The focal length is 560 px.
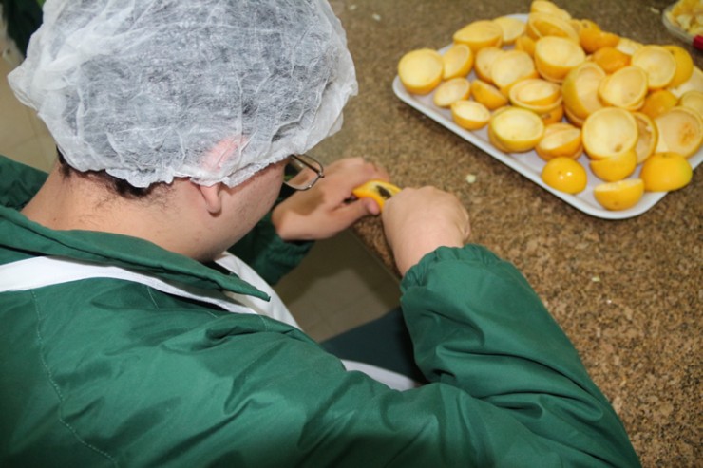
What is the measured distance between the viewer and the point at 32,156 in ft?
5.85

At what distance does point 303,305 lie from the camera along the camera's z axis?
1707mm

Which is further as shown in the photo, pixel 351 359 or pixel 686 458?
pixel 351 359

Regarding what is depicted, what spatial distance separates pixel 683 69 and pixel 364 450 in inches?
31.0

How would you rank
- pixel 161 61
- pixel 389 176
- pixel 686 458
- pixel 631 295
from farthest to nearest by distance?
pixel 389 176 > pixel 631 295 > pixel 686 458 > pixel 161 61

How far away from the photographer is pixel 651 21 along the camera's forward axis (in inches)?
42.5

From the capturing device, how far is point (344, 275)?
5.82ft

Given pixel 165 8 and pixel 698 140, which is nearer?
pixel 165 8

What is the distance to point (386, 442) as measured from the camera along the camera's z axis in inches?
18.5

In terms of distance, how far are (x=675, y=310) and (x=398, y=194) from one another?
15.6 inches

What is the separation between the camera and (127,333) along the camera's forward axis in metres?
0.47

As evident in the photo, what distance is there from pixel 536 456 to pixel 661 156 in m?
0.53

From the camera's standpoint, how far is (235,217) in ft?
1.98

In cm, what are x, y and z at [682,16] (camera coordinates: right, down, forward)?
(62, -41, 105)

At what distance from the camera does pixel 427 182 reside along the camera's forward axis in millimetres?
894

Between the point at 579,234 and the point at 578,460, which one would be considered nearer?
the point at 578,460

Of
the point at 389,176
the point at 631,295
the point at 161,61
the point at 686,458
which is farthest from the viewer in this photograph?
the point at 389,176

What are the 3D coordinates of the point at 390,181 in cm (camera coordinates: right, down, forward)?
(6, -8, 90)

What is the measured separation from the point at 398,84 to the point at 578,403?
2.10 feet

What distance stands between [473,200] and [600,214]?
0.18 metres

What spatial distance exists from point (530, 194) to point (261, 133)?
1.57 feet

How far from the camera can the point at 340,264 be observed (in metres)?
1.78

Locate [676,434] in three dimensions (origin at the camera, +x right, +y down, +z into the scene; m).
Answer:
(0.36, 0.22, 0.62)
